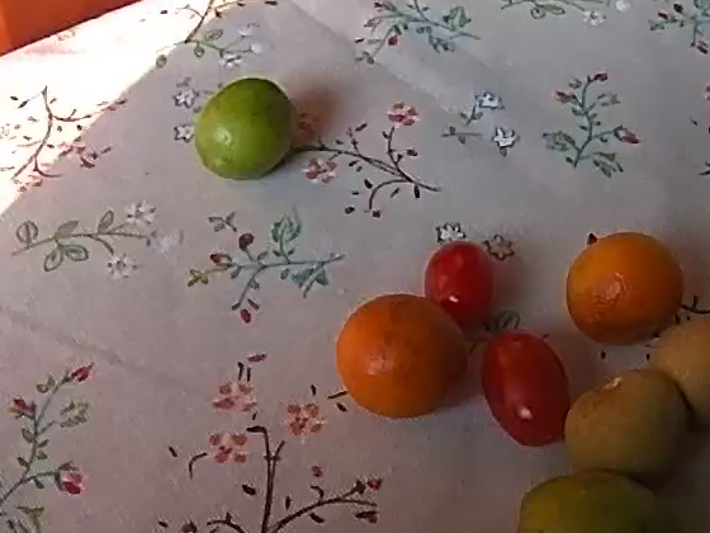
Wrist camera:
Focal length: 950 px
Q1. Is a finger opening of 50 mm too small for the green fruit @ (247, 122)? Answer yes or no.
A1. no

Q2. Without touching the camera, which way should the green fruit @ (247, 122) be moved sideways so that it's centred horizontally in the frame?
A2. right

